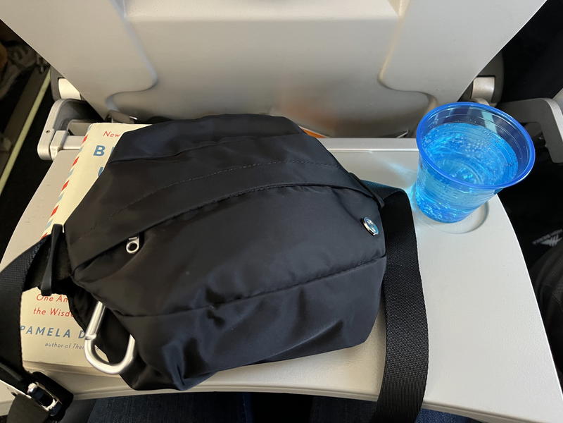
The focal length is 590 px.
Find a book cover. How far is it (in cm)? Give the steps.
Position in the image: (54, 309)
Opposite edges: (43, 366), (98, 123)
Apparent size = sqrt((98 - 43)^2 + (366 - 123)^2) = 249 px
True size: about 16.5 cm
Depth = focal length * true size / apparent size = 590 * 16.5 / 249 = 39.1 cm
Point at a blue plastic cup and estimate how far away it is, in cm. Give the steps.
Position in the image: (468, 158)
Opposite edges: (417, 202), (513, 119)
Apparent size = sqrt((513 - 417)^2 + (202 - 119)^2) = 127 px
True size: about 9.3 cm
Depth = focal length * true size / apparent size = 590 * 9.3 / 127 = 43.2 cm
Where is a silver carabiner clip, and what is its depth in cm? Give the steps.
Position in the image: (92, 347)
Opposite edges: (92, 313), (118, 374)
Apparent size = sqrt((118 - 92)^2 + (374 - 313)^2) = 66 px
True size: about 3.8 cm
Depth = focal length * true size / apparent size = 590 * 3.8 / 66 = 34.0 cm
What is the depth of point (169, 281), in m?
0.33
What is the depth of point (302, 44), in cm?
41.7
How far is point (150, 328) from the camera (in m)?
0.33
